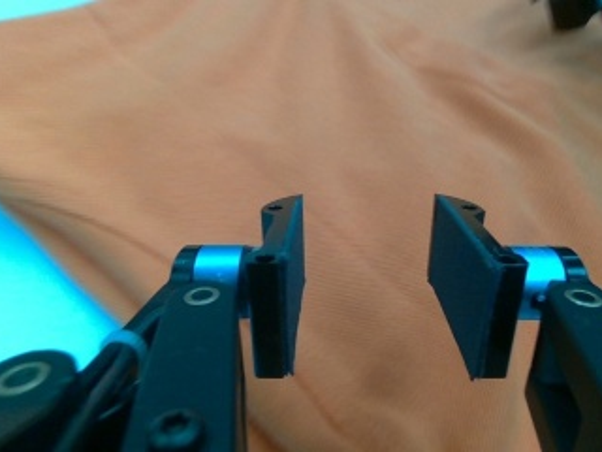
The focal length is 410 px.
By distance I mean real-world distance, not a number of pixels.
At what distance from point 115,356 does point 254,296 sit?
2.5cm

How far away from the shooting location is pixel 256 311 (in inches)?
3.11

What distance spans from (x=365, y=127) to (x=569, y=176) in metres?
0.100

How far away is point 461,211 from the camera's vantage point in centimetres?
9.6

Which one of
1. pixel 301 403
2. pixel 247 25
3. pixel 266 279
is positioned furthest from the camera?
pixel 247 25

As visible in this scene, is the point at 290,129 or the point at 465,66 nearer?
the point at 290,129

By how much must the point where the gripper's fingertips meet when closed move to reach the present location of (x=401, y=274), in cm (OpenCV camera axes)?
(2.0, 1.2, 4.3)

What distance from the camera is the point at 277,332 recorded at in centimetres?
8.0

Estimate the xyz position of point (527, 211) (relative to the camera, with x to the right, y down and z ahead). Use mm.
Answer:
(99, -6, 170)

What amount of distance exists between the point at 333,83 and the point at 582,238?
0.142 metres

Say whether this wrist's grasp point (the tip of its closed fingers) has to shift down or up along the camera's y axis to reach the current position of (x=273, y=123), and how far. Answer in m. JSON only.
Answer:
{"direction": "up", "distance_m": 0.056}

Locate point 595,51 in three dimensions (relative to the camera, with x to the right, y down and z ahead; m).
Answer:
(0.195, -0.115, 0.253)

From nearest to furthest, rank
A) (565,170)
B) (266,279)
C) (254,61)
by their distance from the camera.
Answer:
(266,279)
(565,170)
(254,61)

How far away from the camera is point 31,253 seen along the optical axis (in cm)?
15.5

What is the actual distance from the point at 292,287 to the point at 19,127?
14.9cm

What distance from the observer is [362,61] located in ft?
0.754

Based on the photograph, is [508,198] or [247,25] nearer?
[508,198]

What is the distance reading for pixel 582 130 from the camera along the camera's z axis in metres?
0.206

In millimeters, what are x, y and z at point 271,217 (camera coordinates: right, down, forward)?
(-7, -2, 98)

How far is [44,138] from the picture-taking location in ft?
0.549

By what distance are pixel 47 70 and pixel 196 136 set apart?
0.261 feet

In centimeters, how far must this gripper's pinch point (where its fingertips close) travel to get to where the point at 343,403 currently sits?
5.1

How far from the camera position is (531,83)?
228 mm

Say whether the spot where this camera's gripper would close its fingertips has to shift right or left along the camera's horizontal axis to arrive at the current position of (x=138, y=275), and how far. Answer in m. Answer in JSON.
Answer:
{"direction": "left", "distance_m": 0.072}

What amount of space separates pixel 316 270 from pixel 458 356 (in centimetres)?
5.8

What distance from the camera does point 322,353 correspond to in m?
0.134

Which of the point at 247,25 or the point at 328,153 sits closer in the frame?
the point at 328,153
